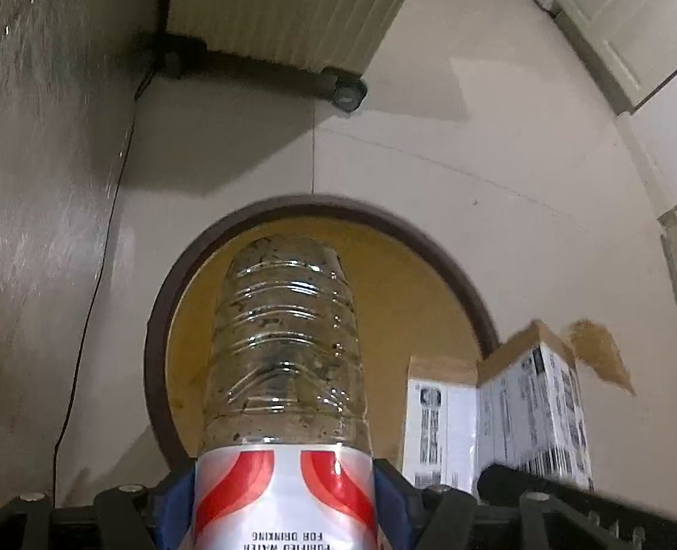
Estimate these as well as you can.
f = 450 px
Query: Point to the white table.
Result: can't see any white table
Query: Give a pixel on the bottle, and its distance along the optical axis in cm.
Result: 283,370, 13.4cm
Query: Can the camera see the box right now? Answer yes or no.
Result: yes
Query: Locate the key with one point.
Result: not in this picture
